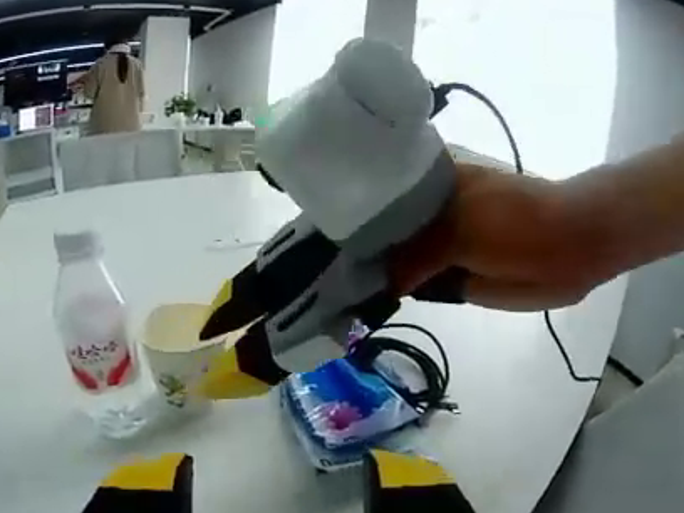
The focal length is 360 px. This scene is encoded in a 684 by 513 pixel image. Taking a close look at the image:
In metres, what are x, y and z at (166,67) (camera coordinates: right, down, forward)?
(-2.806, -3.392, 4.957)

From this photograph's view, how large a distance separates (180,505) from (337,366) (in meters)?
0.24

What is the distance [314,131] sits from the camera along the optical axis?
12.2 cm

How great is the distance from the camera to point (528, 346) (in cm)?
47.1

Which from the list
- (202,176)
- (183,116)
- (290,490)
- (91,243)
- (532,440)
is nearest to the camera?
(91,243)

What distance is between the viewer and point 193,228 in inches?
25.63

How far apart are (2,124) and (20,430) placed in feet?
17.68

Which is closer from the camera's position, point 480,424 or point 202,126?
point 480,424

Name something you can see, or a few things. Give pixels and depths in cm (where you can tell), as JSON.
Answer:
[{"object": "blue packet", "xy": [341, 403], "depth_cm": 27.4}, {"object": "coiled black cable", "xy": [413, 359]}, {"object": "cup", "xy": [165, 359], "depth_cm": 22.7}]

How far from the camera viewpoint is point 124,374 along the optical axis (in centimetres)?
20.1

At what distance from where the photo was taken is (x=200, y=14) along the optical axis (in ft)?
16.07

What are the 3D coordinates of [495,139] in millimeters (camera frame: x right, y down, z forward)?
(1268, -962, 2589)

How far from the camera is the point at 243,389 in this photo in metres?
0.18

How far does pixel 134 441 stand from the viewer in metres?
0.22

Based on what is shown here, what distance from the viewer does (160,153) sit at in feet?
3.71

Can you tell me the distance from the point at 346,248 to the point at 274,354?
6.2cm

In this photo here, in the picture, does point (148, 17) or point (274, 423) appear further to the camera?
point (148, 17)
